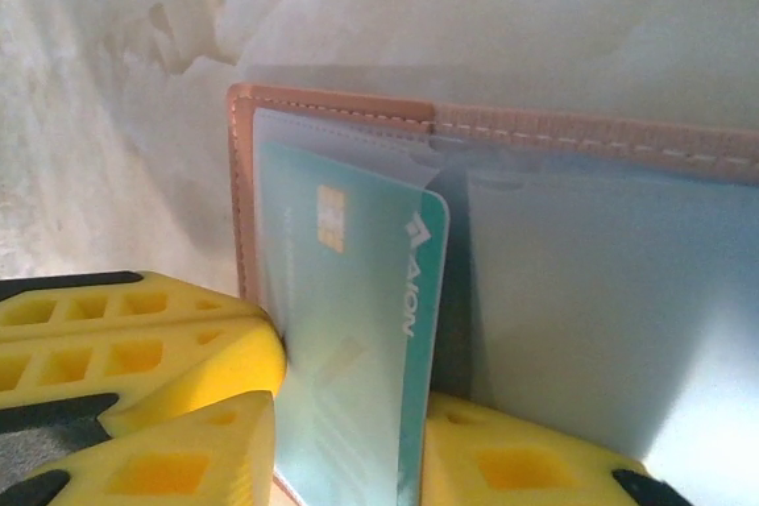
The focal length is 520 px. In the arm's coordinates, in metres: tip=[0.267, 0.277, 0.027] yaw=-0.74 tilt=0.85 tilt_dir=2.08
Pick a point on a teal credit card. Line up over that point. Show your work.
Teal credit card: at (351, 236)
Where the gripper would land: (346, 414)
Error right in the image ~ 0.002 m
Error up in the image ~ 0.033 m
Image right, in the arm's axes = (cos(yaw), sin(yaw)) = (cos(-0.74), sin(-0.74)) = (0.738, -0.674)
Image up, in the arm's axes = (-sin(yaw), cos(yaw)) = (0.674, 0.738)
Move = error right * image right + error up * image up = 0.002 * (0.738, -0.674) + 0.033 * (0.674, 0.738) = (0.024, 0.023) m
New position = tip + move = (0.267, 0.277) + (0.024, 0.023) = (0.291, 0.300) m
Length of the move = sqrt(0.024**2 + 0.023**2) = 0.033 m
Already lined up (within 0.02 m)? 0.033 >= 0.02, so no
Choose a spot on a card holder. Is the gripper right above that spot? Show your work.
Card holder: at (598, 301)
Where the gripper would land: (346, 414)
Error right in the image ~ 0.037 m
Error up in the image ~ 0.029 m
Image right, in the arm's axes = (cos(yaw), sin(yaw)) = (cos(-0.74), sin(-0.74)) = (0.738, -0.674)
Image up, in the arm's axes = (-sin(yaw), cos(yaw)) = (0.674, 0.738)
Move = error right * image right + error up * image up = 0.037 * (0.738, -0.674) + 0.029 * (0.674, 0.738) = (0.047, -0.004) m
New position = tip + move = (0.267, 0.277) + (0.047, -0.004) = (0.314, 0.273) m
Length of the move = sqrt(0.047**2 + (-0.004)**2) = 0.047 m
Lined up (within 0.02 m)? 0.047 >= 0.02, so no
